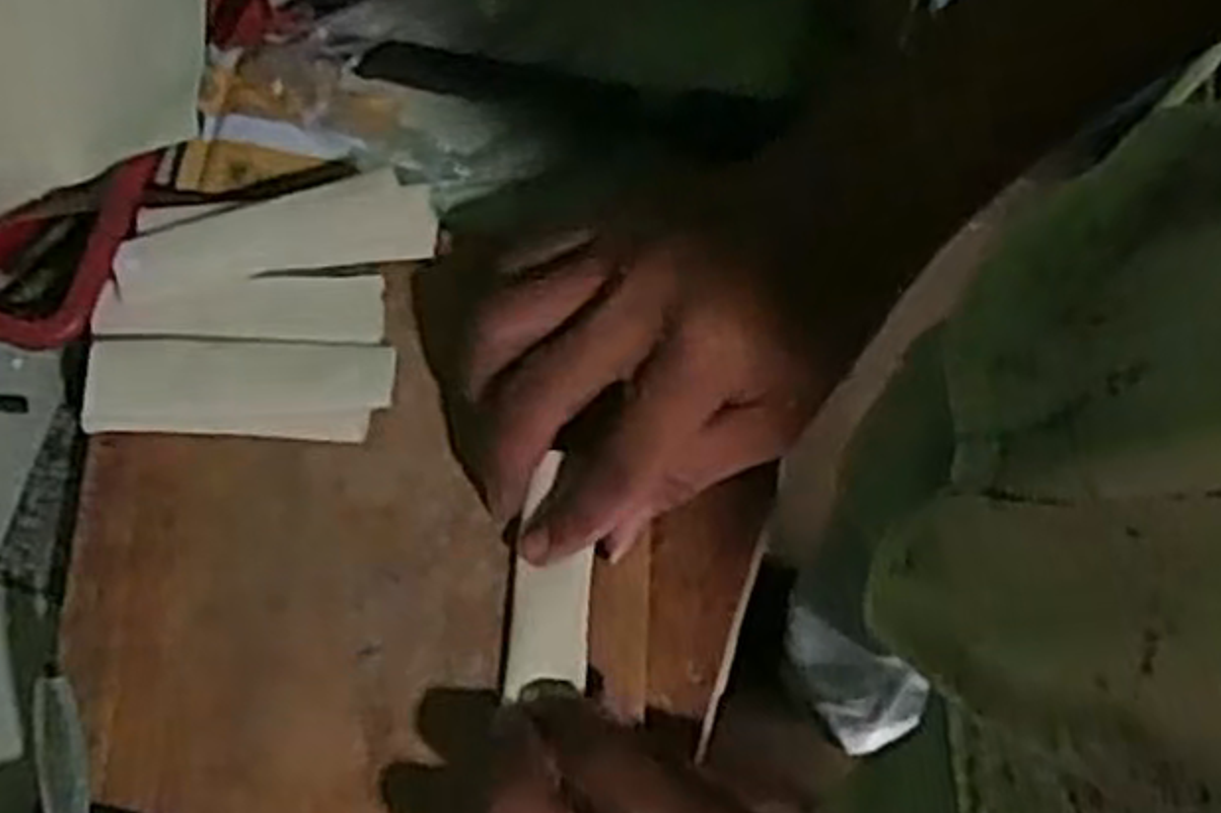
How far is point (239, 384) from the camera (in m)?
0.47
